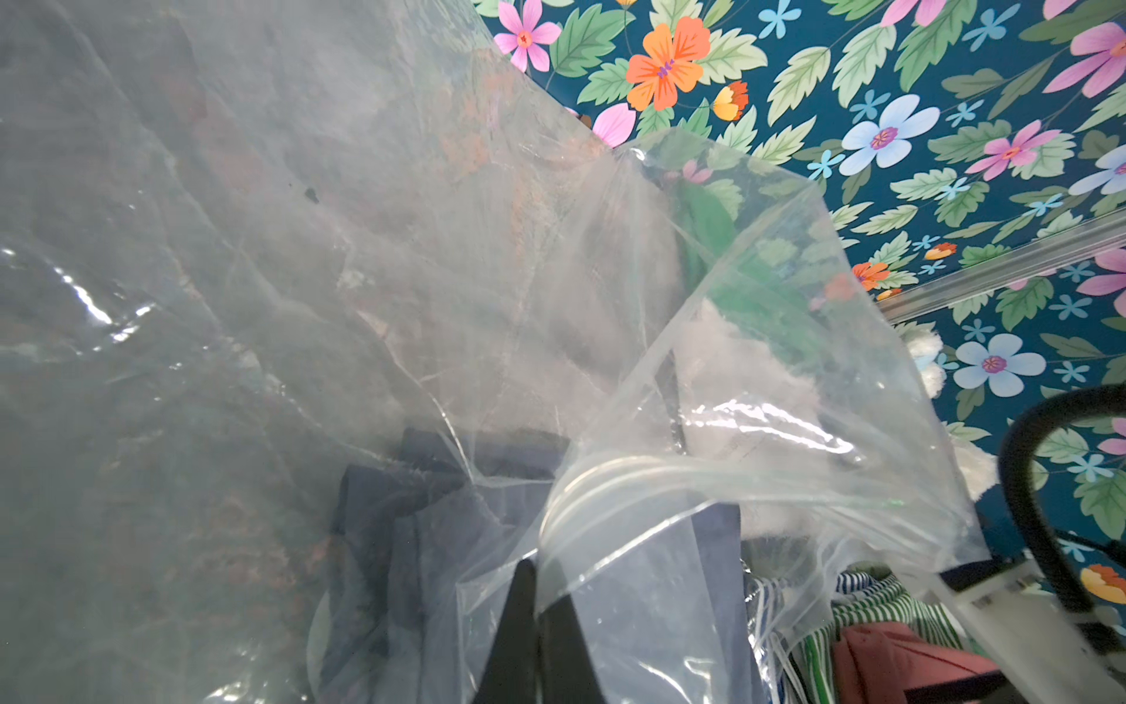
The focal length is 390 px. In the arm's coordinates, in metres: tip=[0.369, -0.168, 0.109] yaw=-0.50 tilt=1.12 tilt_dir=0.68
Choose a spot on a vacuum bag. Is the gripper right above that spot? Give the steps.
Vacuum bag: pixel (305, 275)
Going straight down, the gripper lands at: (406, 582)
Offset right in the picture ≈ -0.067 m
Offset up in the picture ≈ 0.113 m
Picture right, in the arm's axes = (cos(yaw), sin(yaw)) = (cos(-0.50), sin(-0.50)) = (0.878, -0.479)
Picture up, in the arm's axes = (-sin(yaw), cos(yaw)) = (0.479, 0.878)
Move = offset right × picture right + offset up × picture up = -0.067 × (0.878, -0.479) + 0.113 × (0.479, 0.878) = (-0.005, 0.131) m
New position = tip + move = (0.369, -0.168) + (-0.005, 0.131) = (0.364, -0.037) m
Length of the move = √((-0.005)² + 0.131²) = 0.131 m
Lined up (within 0.02 m)? 0.131 ≥ 0.02, so no
